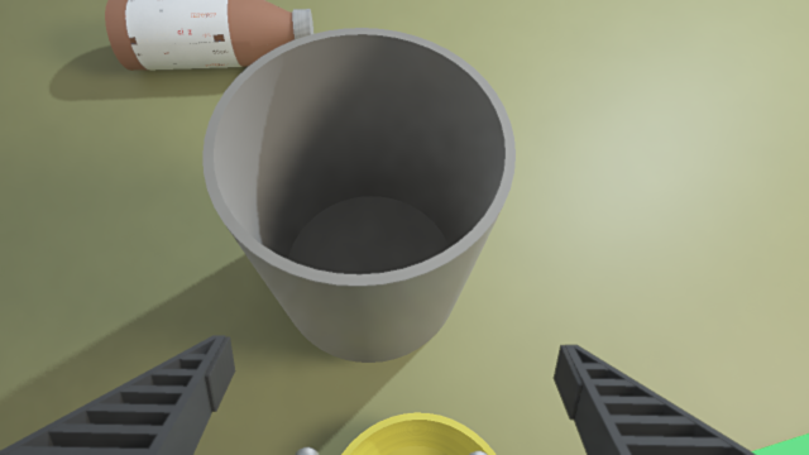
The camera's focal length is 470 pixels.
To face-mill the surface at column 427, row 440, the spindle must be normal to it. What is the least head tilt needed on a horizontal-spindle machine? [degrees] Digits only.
40

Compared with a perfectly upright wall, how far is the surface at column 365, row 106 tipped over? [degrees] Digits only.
0

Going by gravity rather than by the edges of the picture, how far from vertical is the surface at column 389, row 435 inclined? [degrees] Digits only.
31

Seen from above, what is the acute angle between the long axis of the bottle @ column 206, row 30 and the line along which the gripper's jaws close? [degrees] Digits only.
6

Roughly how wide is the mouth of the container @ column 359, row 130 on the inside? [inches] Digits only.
4.6

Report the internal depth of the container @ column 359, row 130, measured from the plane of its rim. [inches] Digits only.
5.8

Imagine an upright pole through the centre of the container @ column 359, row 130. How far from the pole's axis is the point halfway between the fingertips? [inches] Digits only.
3.5

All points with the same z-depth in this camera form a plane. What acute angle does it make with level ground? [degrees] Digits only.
26

